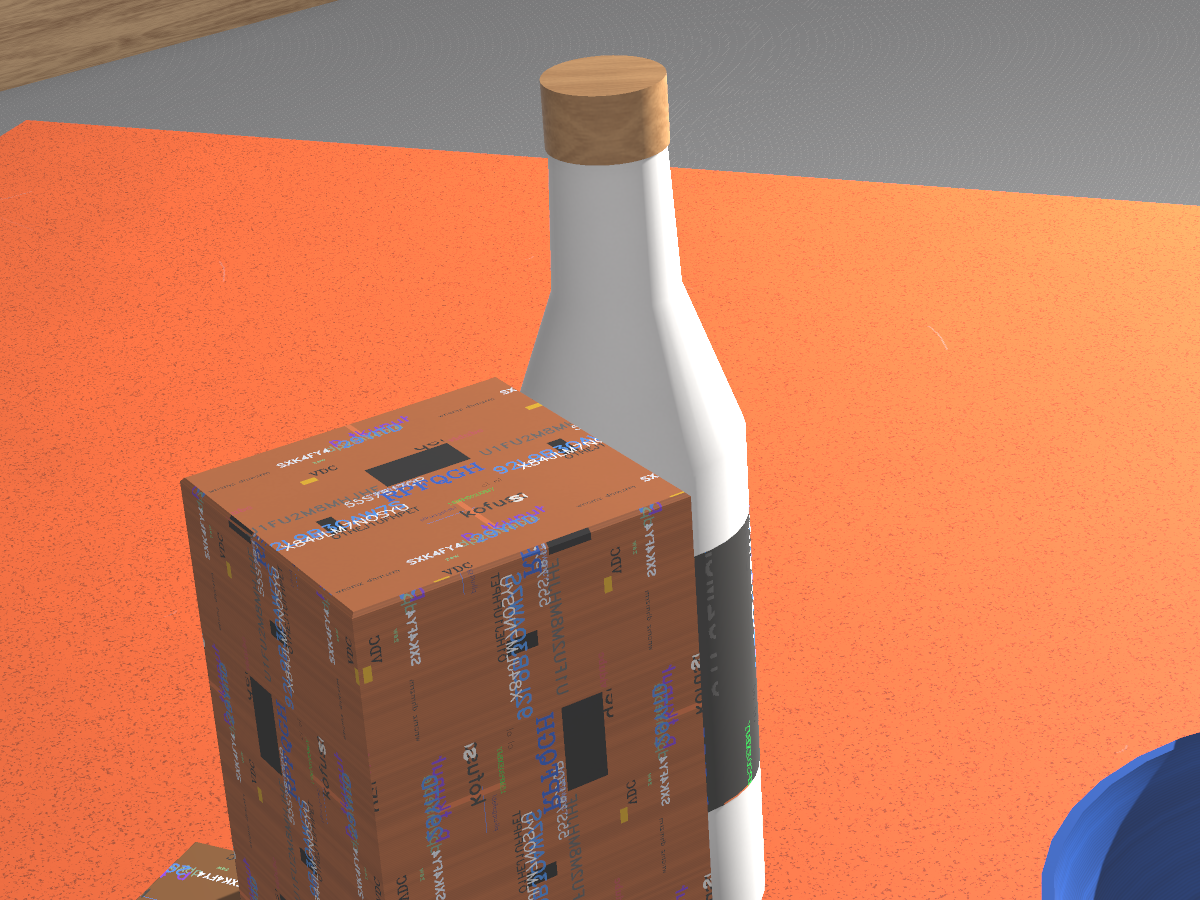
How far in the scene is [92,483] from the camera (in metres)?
0.993

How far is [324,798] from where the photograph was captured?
51.9 centimetres

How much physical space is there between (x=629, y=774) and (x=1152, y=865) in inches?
8.38

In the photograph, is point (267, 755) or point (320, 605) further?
point (267, 755)

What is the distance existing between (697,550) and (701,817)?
0.136 meters

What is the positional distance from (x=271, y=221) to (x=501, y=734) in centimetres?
73.8

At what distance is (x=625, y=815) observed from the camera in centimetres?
53.5

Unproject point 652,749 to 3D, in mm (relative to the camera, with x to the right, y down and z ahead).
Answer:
(10, 58, 533)

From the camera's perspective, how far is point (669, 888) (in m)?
0.548

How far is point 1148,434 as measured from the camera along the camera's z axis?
3.201 feet

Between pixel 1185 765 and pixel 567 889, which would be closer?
pixel 567 889

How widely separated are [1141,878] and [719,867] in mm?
108

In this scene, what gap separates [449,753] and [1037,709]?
350 millimetres

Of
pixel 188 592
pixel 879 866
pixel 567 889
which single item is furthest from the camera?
pixel 188 592

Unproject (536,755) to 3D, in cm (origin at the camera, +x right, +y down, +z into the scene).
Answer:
(-1.2, 5.8, 51.7)

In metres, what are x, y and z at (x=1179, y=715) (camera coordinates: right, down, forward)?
(0.171, 0.078, 0.808)

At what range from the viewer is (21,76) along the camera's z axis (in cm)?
390.5

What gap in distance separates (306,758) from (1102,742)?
34.4cm

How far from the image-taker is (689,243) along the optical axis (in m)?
1.166

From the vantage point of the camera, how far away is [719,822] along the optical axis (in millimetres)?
710

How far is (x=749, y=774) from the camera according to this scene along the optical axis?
0.716 metres

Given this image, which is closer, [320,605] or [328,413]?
[320,605]

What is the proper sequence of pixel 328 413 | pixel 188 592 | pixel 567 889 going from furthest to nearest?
1. pixel 328 413
2. pixel 188 592
3. pixel 567 889
